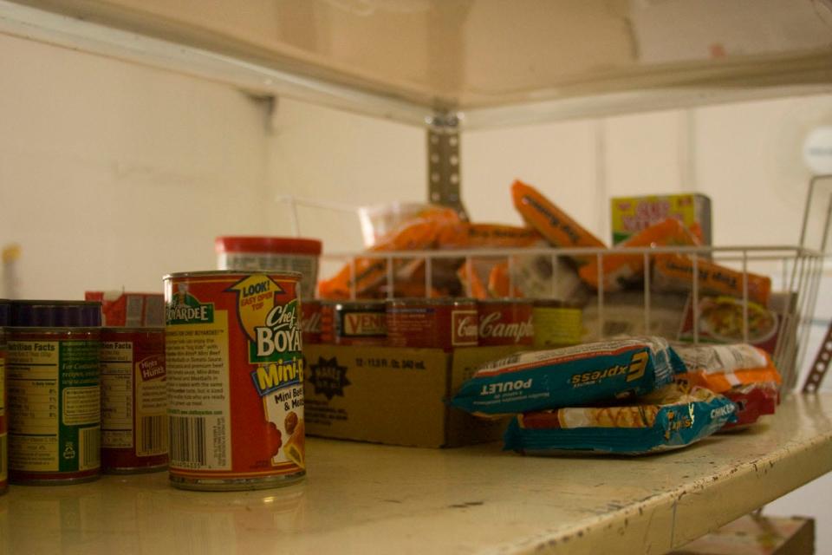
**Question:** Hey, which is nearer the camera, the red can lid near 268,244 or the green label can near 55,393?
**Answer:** the green label can

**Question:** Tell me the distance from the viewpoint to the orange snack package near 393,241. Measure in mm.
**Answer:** 1198 millimeters

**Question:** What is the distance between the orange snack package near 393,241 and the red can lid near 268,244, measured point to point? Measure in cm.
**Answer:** 16.3 centimeters

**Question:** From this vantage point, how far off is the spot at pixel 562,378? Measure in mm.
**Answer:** 826 millimeters

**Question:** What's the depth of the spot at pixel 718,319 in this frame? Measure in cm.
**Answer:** 109.2 centimeters

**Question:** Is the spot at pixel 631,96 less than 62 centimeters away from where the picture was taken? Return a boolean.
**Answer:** false

